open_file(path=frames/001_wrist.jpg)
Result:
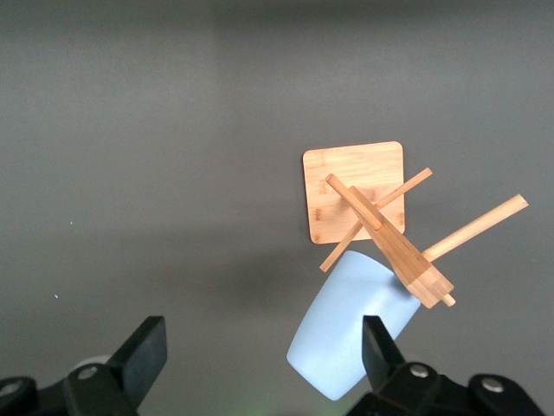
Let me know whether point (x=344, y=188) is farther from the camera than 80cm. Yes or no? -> no
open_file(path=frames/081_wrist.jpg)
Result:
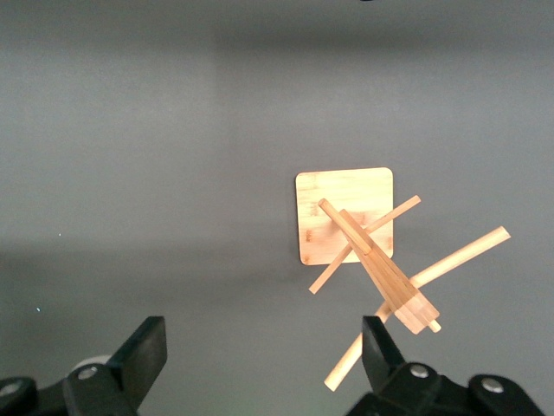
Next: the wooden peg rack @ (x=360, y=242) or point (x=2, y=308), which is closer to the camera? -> the wooden peg rack @ (x=360, y=242)
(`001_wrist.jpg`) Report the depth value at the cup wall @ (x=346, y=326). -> ~26cm
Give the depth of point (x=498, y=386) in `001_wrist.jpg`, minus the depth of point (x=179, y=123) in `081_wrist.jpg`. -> -46cm
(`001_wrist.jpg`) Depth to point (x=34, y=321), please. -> ~65cm
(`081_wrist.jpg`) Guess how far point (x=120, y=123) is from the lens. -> ~56cm
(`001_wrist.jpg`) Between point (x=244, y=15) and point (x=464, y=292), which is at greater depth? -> point (x=464, y=292)
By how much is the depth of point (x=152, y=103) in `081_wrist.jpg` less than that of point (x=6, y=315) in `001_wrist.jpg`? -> 10cm
